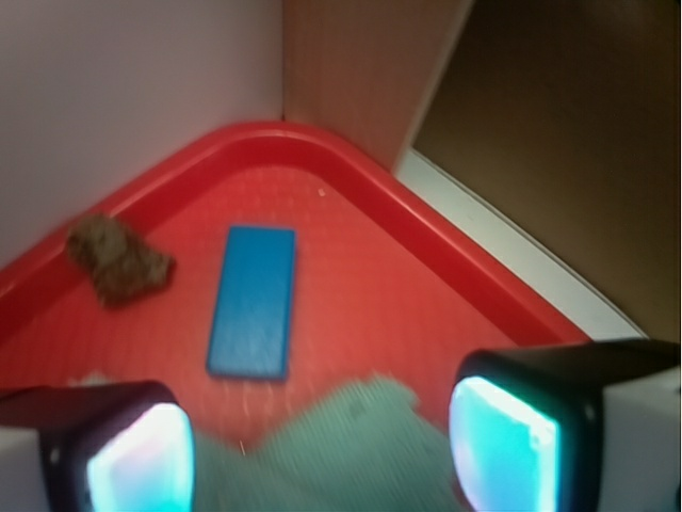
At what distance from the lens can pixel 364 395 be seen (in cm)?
12.9

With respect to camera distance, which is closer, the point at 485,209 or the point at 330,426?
the point at 330,426

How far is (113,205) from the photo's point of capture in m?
0.15

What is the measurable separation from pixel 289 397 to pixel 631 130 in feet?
0.55

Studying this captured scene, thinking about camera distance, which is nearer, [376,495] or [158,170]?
[376,495]

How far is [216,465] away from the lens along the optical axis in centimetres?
11.6

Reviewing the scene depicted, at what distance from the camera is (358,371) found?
0.474 feet

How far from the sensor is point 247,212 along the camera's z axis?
17.0 cm

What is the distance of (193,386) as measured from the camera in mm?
136

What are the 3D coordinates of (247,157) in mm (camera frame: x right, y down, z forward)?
(-39, -53, 179)

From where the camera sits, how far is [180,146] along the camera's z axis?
0.17m

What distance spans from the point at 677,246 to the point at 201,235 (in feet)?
0.69

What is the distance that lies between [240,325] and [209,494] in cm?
5.9

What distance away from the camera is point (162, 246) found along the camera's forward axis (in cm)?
15.9

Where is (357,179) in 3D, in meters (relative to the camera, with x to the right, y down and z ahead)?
(0.016, -0.039, 0.170)

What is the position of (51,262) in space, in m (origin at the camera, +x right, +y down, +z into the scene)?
(-0.114, 0.001, 0.140)

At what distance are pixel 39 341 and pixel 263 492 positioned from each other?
0.360 ft

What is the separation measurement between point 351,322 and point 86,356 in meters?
0.11

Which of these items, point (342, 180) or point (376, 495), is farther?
point (342, 180)

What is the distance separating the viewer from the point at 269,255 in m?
0.15

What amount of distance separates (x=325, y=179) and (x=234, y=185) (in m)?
0.05
